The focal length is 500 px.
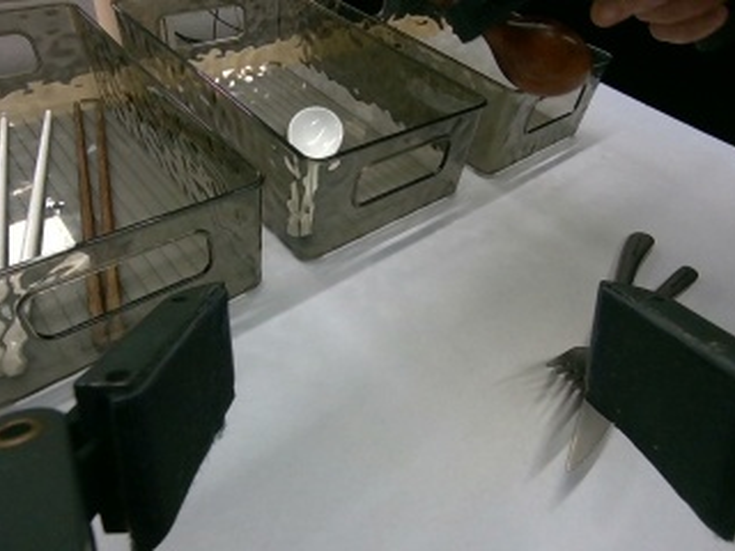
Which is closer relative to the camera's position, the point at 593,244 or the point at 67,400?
the point at 67,400

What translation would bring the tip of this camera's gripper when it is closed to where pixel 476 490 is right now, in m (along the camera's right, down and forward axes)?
(0.040, 0.092, 0.117)

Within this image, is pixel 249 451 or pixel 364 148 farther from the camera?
pixel 364 148

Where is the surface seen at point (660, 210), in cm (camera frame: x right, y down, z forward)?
(24.7, -5.5, 41.6)

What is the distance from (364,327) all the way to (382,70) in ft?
0.76

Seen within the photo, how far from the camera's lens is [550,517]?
0.23m

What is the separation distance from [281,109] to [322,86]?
0.190 ft

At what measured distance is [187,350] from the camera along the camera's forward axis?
0.08m

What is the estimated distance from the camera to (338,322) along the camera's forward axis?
0.943ft

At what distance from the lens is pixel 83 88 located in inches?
15.79

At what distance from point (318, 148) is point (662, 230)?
28.2 cm

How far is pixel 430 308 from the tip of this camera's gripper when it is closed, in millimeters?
193

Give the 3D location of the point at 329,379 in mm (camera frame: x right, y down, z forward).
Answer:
(-20, 55, 260)

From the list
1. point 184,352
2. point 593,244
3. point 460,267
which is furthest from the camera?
point 593,244

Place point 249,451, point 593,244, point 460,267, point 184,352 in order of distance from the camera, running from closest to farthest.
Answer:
point 184,352
point 249,451
point 460,267
point 593,244

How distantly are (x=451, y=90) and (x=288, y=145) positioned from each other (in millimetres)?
149

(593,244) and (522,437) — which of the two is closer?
(522,437)

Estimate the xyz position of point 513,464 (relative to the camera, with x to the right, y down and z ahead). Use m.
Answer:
(0.071, 0.092, 0.241)

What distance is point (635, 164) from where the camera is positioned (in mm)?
464

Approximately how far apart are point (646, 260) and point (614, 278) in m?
0.04

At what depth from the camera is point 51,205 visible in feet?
1.05

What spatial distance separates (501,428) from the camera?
0.833 feet

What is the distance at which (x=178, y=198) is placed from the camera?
0.34 metres

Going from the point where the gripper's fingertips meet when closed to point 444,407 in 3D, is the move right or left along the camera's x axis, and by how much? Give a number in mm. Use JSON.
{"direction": "right", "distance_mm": 29}

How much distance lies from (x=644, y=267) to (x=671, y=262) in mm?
26

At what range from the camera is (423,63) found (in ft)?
1.23

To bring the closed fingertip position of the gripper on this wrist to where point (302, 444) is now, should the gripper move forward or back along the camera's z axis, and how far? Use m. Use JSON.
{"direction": "forward", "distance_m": 0.121}
